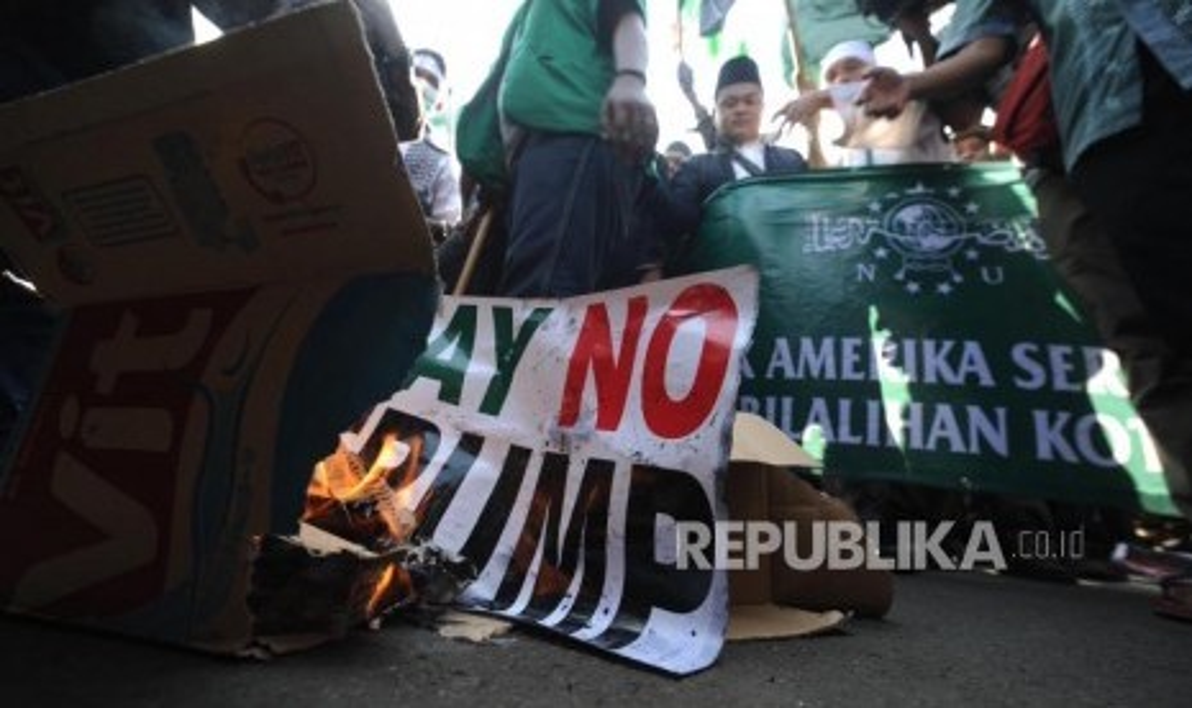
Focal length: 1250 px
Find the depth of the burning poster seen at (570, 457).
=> Around 1.41 meters.
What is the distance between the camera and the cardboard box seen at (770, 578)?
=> Around 1.44 meters.
